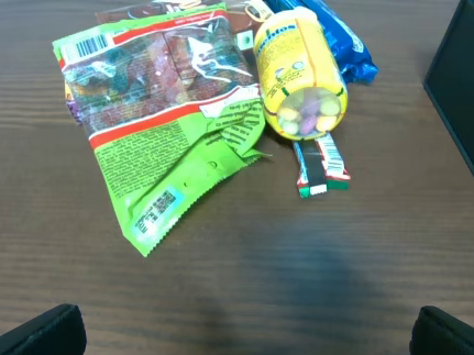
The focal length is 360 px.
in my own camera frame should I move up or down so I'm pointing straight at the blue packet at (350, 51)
Up.
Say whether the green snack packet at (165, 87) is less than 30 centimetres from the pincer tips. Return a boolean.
True
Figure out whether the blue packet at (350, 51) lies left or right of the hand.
Right.
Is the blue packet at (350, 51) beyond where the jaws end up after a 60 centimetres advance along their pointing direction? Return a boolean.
False
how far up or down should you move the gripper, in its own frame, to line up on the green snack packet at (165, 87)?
3.1 centimetres up.
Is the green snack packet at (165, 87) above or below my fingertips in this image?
Above.
